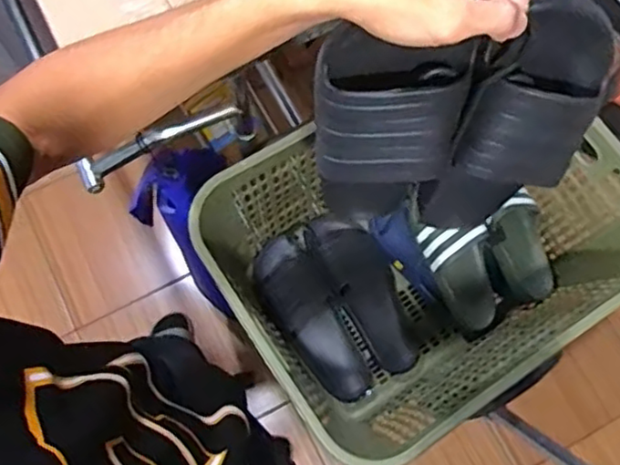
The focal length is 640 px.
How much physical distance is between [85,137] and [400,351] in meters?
0.739

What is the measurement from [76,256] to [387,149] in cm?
139.9

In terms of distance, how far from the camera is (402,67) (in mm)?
465

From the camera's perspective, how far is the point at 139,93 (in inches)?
16.03

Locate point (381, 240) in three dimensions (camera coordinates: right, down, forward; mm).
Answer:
(121, 13, 1081)

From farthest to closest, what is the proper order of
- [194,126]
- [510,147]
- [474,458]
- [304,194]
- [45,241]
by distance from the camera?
[45,241] > [474,458] > [304,194] > [194,126] > [510,147]

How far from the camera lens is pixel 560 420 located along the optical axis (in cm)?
157.7

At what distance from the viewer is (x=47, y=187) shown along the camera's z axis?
1.676 m

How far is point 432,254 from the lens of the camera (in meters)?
0.990

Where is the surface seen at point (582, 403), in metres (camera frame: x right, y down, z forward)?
(0.674, 0.423, 1.577)

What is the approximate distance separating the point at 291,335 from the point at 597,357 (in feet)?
3.199

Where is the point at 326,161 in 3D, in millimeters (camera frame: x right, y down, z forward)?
(13, -55, 497)

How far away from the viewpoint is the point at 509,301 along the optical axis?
42.24 inches

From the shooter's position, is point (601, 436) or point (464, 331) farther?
point (601, 436)

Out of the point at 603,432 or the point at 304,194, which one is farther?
the point at 603,432

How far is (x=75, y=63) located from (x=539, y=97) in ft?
1.035

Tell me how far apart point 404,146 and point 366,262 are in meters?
0.570

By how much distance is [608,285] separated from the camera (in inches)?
34.07

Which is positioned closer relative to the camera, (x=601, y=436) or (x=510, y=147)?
(x=510, y=147)

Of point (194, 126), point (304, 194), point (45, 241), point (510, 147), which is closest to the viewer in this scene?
point (510, 147)

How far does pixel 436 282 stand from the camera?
100.8 centimetres

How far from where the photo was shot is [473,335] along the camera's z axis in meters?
1.035

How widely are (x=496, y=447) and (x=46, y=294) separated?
1.204 metres
